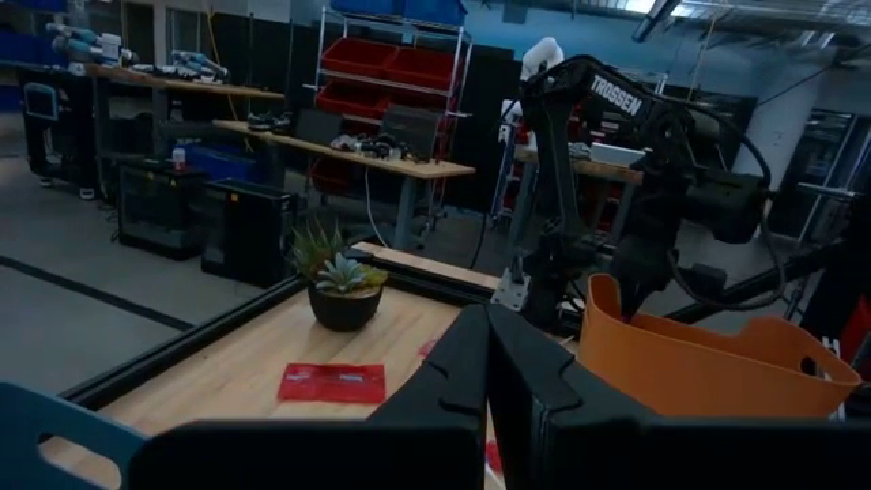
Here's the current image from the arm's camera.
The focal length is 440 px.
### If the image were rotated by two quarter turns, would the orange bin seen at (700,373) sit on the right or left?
left

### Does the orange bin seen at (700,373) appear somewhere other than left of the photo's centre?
yes

